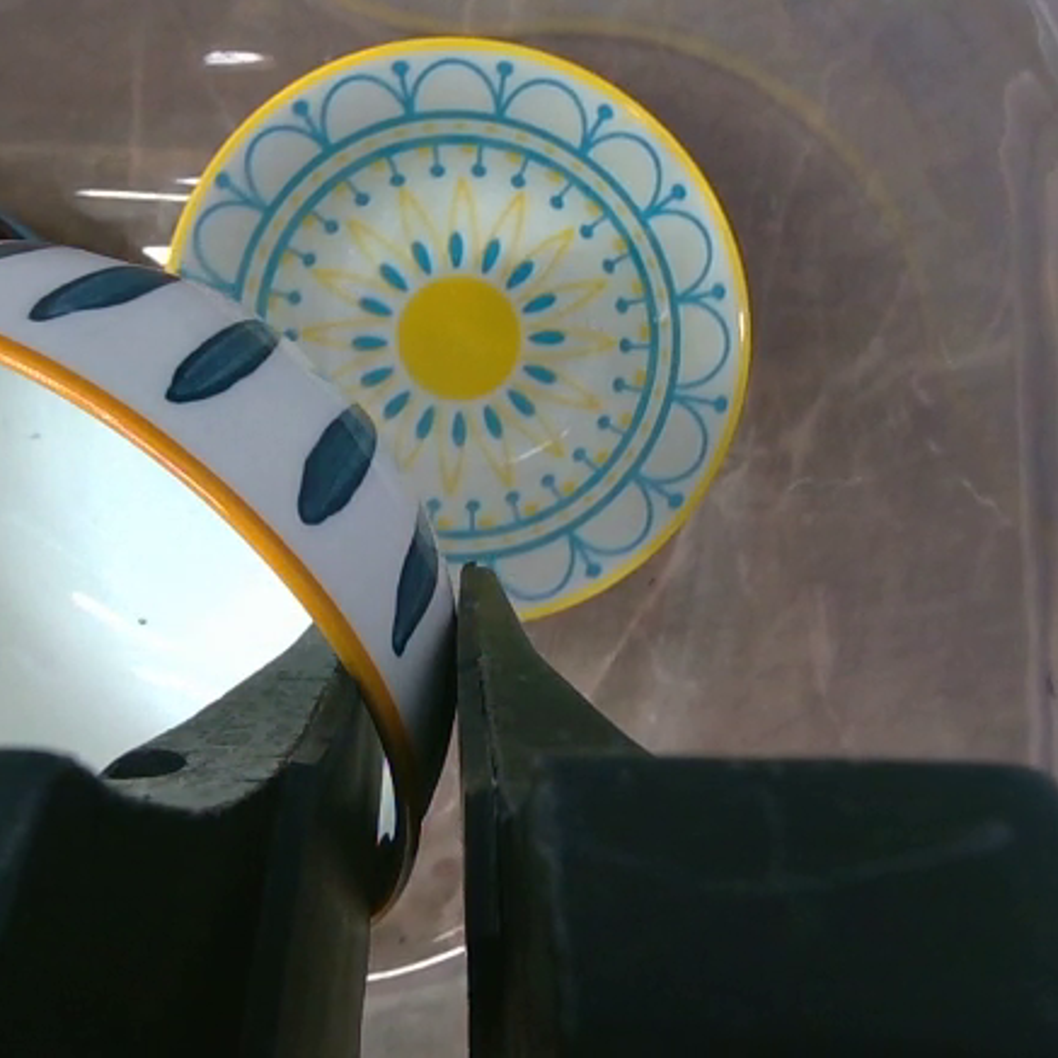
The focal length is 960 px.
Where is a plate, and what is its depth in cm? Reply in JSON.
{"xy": [490, 245], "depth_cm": 23.5}
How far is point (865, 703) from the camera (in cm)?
28.4
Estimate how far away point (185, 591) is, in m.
0.171
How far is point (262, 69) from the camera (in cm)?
26.9
